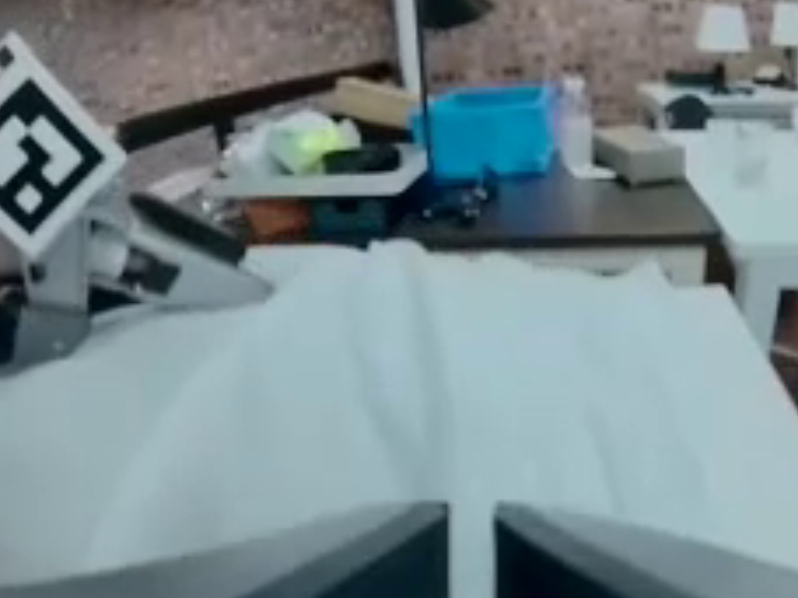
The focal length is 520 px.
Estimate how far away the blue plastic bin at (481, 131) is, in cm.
110.1
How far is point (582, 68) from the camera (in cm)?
273.4
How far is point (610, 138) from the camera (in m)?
1.07
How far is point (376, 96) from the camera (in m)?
1.24
